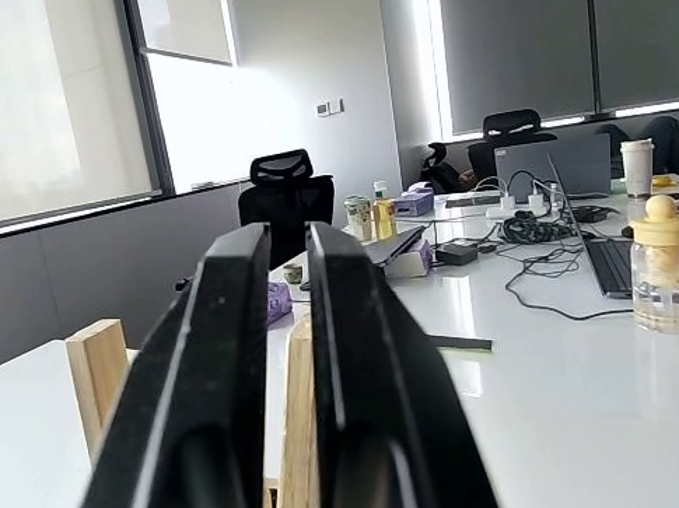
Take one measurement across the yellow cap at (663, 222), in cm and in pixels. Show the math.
True span ≈ 6.8 cm
Endpoints: (663, 195), (663, 245)
Span in pixels = 245 − 195 = 50 px
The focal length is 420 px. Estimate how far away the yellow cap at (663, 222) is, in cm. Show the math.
Distance = focal length × true span / span in pixels = 420 × 6.8 / 50 = 57.1 cm
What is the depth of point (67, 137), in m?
1.76
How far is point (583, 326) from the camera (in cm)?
63.7
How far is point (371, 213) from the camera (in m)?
1.37
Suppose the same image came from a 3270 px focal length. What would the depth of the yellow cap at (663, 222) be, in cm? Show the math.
Distance = focal length × true span / span in pixels = 3270 × 6.8 / 50 = 444.7 cm
